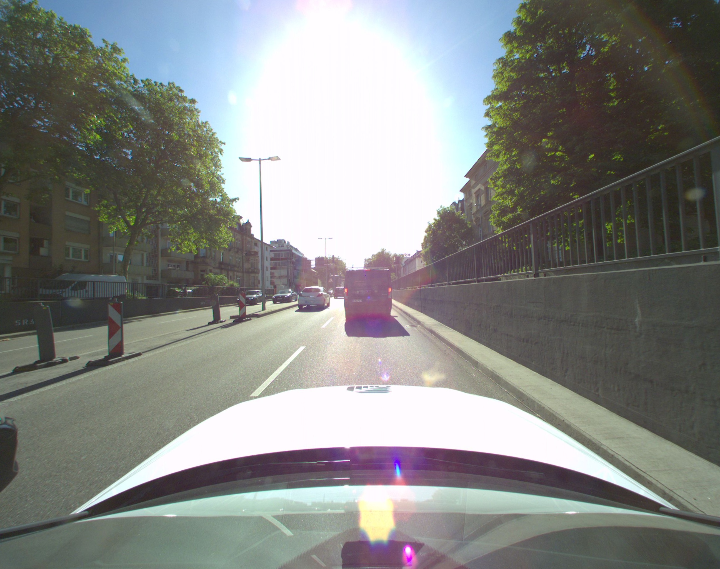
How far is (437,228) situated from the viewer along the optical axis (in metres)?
39.2

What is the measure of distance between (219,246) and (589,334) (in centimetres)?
3258

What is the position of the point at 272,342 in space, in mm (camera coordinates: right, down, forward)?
(-2490, 1581, 7258)

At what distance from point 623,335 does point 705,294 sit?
783mm

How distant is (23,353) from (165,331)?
3219 mm

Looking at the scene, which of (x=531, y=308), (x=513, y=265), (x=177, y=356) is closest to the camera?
(x=531, y=308)

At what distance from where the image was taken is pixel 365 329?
9.07 metres

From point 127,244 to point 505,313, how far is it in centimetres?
3807

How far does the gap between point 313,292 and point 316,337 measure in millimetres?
9148

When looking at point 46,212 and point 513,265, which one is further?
point 46,212

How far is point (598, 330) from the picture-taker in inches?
115

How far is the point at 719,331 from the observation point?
1.93 metres

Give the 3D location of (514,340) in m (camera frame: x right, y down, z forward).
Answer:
(2.56, 0.97, 4.62)

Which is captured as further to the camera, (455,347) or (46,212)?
(46,212)

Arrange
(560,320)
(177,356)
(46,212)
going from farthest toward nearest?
(46,212) → (177,356) → (560,320)

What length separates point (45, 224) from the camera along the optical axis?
78.1 ft

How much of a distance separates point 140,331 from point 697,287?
1420 cm

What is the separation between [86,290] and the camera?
2063 cm

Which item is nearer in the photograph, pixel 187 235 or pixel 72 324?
pixel 72 324

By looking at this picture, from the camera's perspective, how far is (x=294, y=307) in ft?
61.1

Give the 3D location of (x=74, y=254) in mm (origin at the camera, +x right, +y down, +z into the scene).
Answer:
(-27951, -2669, 25862)

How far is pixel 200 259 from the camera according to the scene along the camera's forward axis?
4242cm

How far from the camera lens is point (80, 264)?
26.0 m
